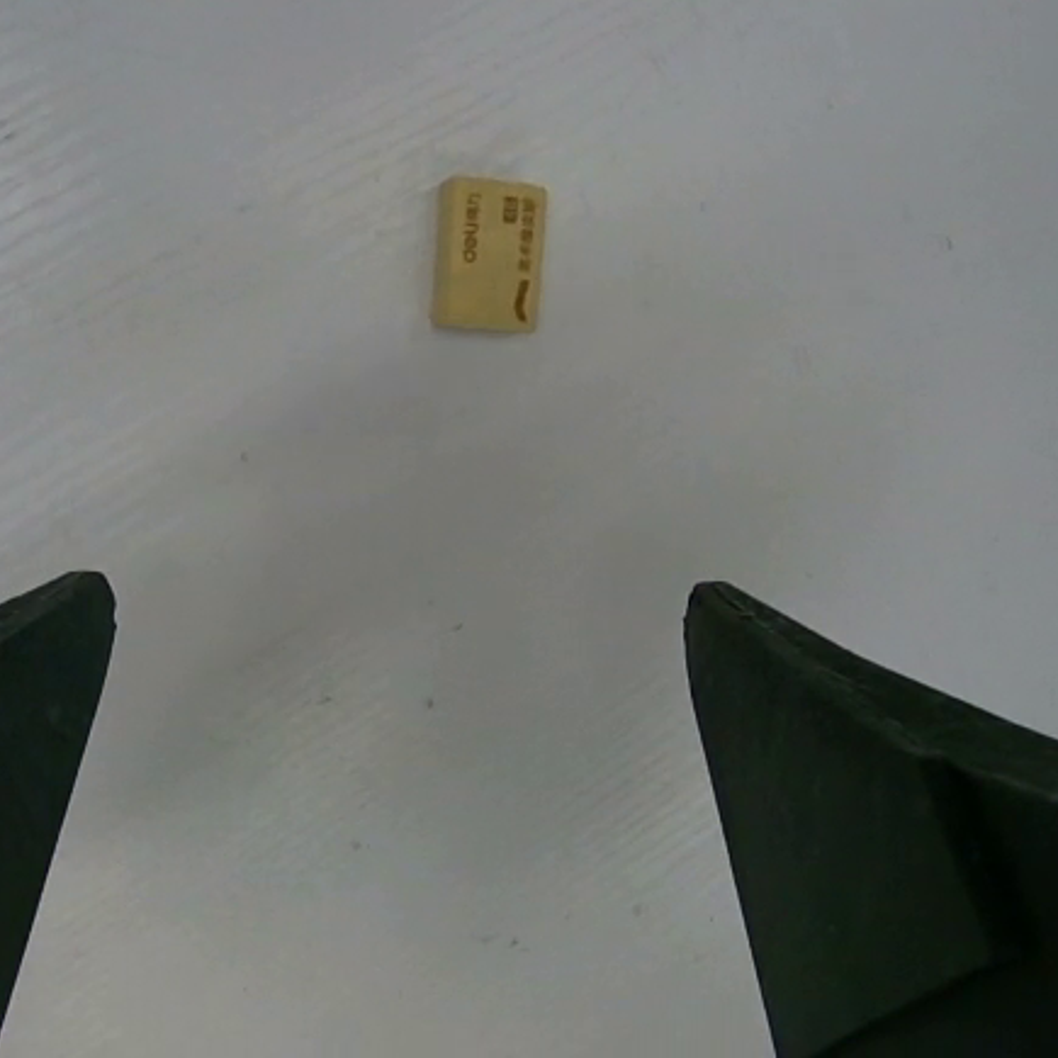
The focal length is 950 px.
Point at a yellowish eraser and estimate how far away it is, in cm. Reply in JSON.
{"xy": [490, 220], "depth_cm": 20.5}
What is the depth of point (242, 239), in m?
0.202
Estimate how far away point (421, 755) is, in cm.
23.3
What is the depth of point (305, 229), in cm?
20.5
